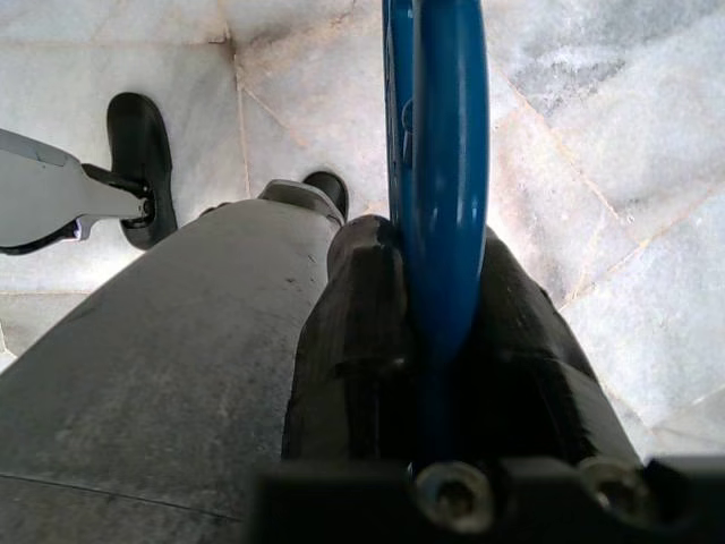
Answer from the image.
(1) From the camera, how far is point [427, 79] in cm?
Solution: 6.2 centimeters
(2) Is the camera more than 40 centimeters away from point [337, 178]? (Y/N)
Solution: Y
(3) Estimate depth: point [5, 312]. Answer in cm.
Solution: 65.8 centimeters
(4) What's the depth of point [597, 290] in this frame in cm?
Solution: 64.6 centimeters
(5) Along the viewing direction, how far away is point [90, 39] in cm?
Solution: 55.9 centimeters
